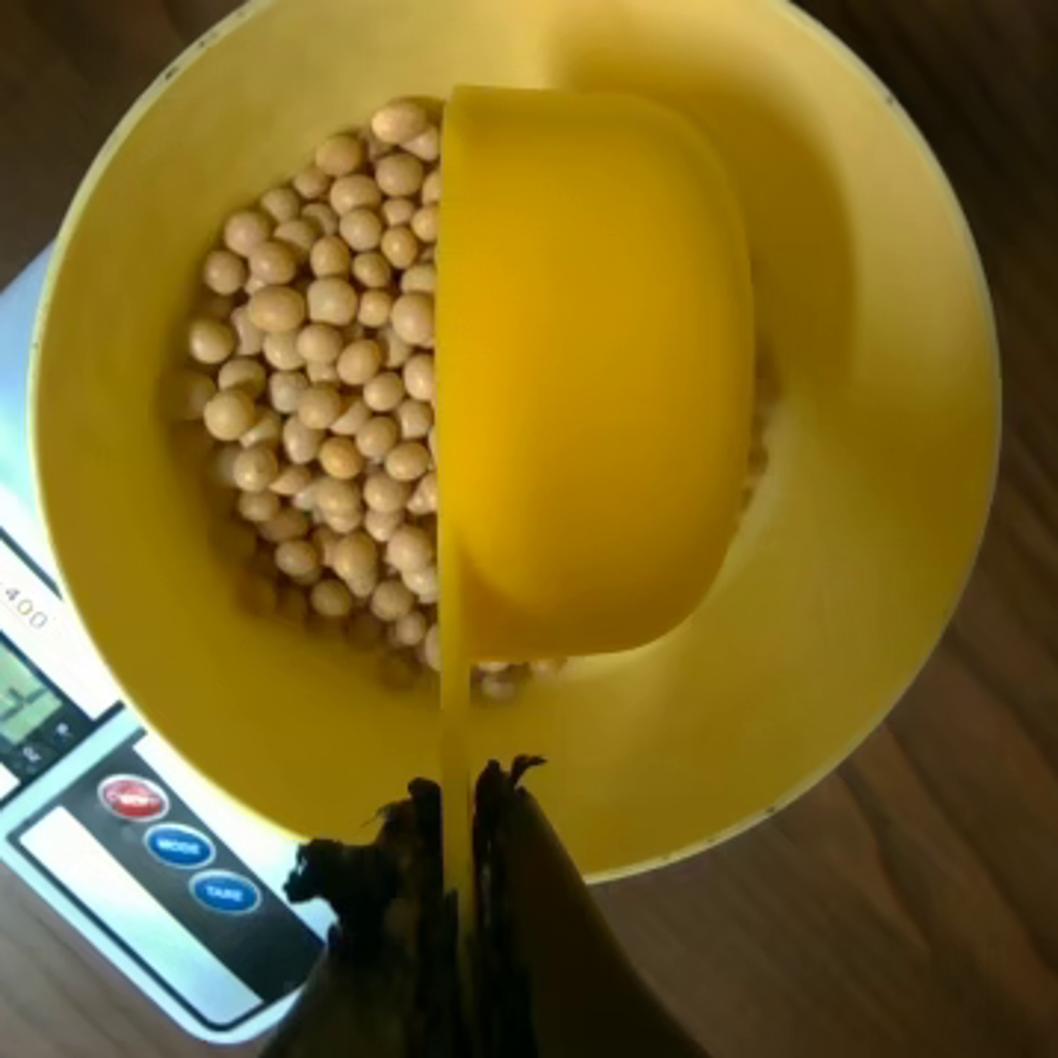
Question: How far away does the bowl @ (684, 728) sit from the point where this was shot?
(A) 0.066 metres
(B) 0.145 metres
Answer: B

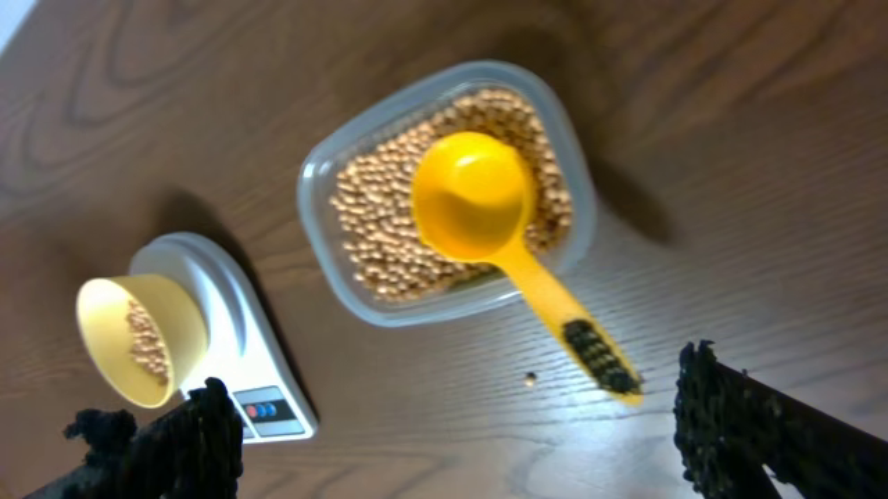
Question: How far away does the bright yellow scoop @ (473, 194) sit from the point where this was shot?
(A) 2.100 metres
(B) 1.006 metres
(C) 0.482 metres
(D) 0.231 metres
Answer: D

